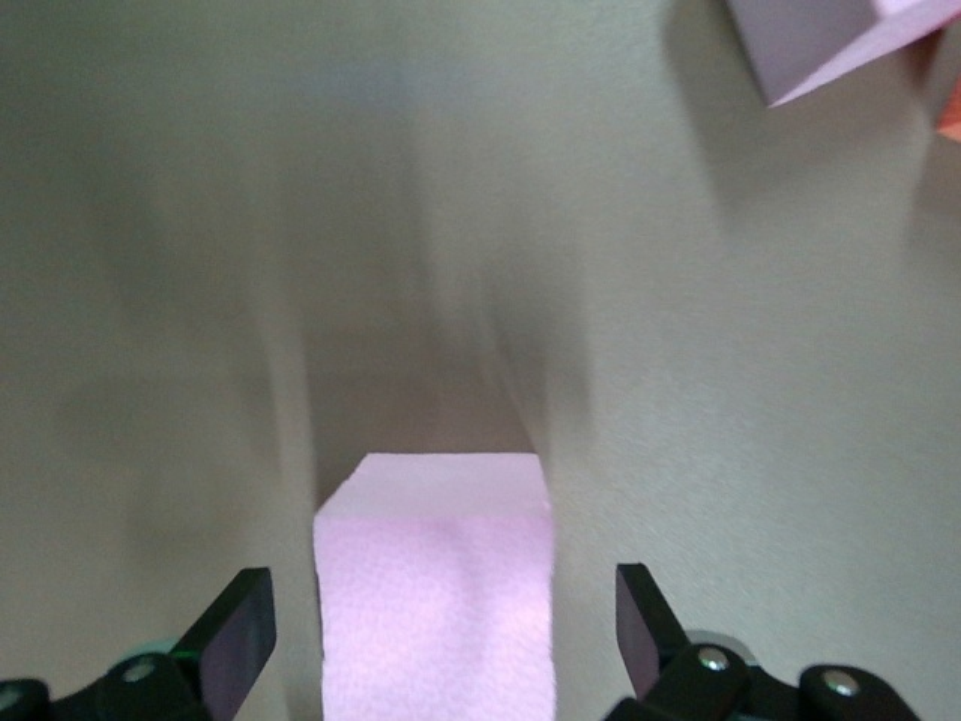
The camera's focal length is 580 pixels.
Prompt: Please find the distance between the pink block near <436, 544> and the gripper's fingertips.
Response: approximately 2.9 cm

